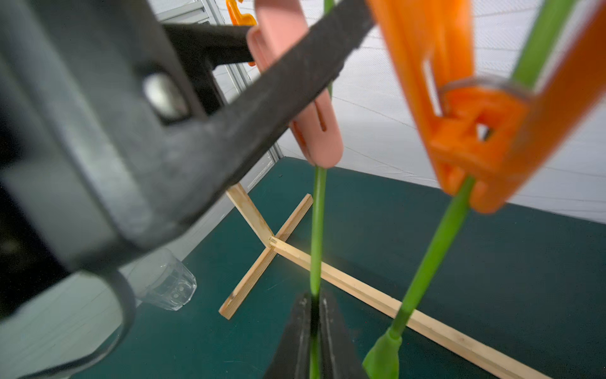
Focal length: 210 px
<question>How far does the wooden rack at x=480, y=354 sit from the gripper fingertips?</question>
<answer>0.251 m</answer>
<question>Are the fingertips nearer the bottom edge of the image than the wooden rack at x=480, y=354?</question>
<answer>no</answer>
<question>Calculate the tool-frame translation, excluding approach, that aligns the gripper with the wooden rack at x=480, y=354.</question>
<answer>0.179 m to the right / 0.163 m down</answer>
